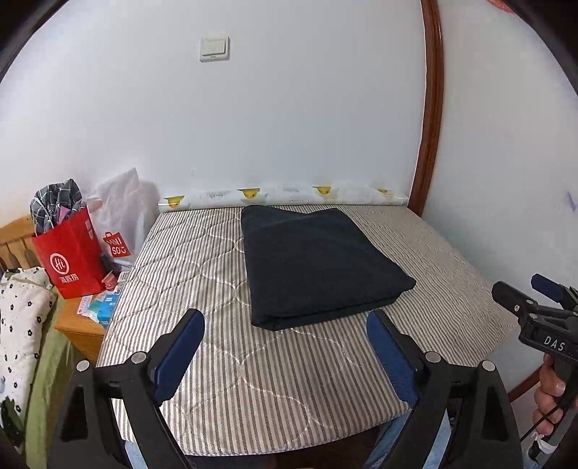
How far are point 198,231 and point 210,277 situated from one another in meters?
0.188

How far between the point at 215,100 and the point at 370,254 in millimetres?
595

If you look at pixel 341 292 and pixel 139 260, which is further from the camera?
pixel 139 260

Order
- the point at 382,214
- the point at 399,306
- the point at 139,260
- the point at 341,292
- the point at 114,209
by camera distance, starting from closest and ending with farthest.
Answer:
the point at 341,292, the point at 399,306, the point at 139,260, the point at 114,209, the point at 382,214

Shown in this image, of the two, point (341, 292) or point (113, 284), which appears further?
point (113, 284)

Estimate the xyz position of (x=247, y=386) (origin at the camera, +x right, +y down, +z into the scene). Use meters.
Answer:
(-0.048, 0.171, 0.240)

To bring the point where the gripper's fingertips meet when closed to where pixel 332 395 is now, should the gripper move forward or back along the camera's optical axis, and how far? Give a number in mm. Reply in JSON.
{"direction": "forward", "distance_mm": 102}

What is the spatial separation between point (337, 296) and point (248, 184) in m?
0.508

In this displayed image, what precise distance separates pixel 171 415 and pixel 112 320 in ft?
0.717

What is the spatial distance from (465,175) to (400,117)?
32.8 centimetres

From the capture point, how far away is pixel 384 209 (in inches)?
28.89

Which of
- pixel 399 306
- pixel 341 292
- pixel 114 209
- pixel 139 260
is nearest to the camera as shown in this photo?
pixel 341 292

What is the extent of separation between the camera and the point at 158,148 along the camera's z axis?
0.564 meters

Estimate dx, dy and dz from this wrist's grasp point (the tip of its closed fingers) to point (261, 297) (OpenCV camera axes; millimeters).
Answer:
(-35, 31, 182)

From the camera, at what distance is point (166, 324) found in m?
0.310

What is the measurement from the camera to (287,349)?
0.291 meters

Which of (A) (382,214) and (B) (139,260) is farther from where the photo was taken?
(A) (382,214)

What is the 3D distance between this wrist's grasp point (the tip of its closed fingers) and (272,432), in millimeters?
183

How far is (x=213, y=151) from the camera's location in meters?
0.611

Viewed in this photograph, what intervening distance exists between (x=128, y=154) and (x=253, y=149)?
1.388 ft

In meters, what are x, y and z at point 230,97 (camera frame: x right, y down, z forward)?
(-0.163, -0.453, 0.524)

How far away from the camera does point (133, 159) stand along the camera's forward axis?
559 mm

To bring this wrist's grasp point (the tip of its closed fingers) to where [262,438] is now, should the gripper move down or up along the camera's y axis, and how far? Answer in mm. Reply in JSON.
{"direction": "down", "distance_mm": 177}

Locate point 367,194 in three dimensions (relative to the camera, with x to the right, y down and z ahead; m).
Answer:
(0.284, -0.196, 0.719)

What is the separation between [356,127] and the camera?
2.050ft

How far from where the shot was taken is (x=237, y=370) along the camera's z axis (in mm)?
259

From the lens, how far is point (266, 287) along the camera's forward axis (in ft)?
1.078
